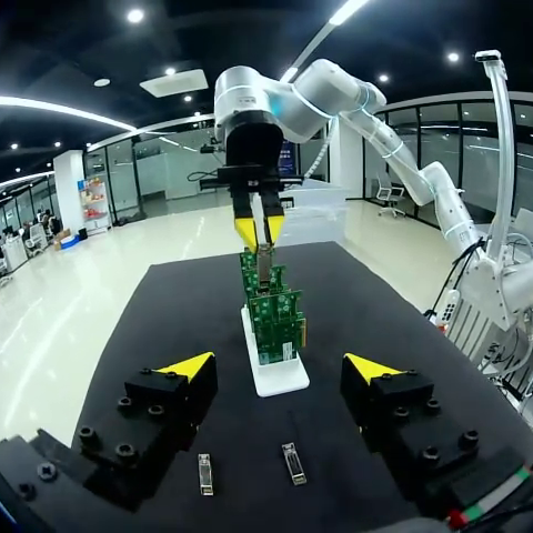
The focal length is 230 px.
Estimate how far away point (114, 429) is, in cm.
4.2
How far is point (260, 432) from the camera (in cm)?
25.2
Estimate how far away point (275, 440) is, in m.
0.240
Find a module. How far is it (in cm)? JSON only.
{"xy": [277, 319], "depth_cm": 29.0}
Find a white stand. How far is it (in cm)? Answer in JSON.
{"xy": [287, 376], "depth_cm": 33.0}
